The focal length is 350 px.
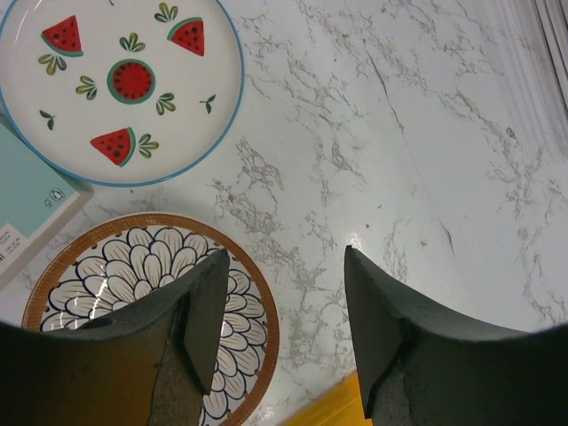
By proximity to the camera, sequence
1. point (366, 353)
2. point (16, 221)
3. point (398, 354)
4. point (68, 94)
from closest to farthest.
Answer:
point (398, 354), point (366, 353), point (16, 221), point (68, 94)

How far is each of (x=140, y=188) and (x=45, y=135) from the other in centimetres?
8.9

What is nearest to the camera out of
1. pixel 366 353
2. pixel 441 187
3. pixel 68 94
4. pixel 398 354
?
pixel 398 354

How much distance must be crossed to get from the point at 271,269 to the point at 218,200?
0.269 feet

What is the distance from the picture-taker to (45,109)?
30.0 centimetres

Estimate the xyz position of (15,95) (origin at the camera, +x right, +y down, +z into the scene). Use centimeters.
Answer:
(-23.3, -10.1, 29.2)

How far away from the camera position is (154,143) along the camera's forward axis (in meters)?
0.313

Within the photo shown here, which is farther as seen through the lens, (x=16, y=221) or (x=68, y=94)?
(x=68, y=94)

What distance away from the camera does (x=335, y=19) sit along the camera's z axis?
34.3 cm

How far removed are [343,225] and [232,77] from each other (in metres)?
0.174

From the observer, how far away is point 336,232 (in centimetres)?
33.9

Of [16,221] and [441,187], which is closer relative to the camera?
[16,221]

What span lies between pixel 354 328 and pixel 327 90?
27.0 cm

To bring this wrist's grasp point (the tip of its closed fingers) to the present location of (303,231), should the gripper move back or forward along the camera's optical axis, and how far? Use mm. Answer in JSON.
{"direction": "forward", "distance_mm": 186}

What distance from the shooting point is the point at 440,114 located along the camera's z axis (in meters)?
0.354

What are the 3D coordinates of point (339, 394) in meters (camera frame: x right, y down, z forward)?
(0.048, 0.170, 0.326)

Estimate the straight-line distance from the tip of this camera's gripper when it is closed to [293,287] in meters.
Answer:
0.192

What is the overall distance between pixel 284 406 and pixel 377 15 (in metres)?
0.396

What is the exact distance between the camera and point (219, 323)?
0.418 ft

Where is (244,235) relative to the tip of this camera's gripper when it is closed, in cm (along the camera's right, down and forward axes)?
(-4.0, 0.2, 18.0)

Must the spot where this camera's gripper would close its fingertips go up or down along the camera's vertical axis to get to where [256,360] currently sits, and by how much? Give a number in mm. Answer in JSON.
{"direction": "down", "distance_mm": 113}

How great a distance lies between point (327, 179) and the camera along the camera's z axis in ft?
1.113

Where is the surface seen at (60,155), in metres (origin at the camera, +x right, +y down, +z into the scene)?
(-0.198, -0.051, 0.298)

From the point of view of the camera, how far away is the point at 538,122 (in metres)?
0.368

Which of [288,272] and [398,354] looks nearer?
[398,354]

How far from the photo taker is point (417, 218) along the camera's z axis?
34.9 centimetres

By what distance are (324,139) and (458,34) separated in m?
0.184
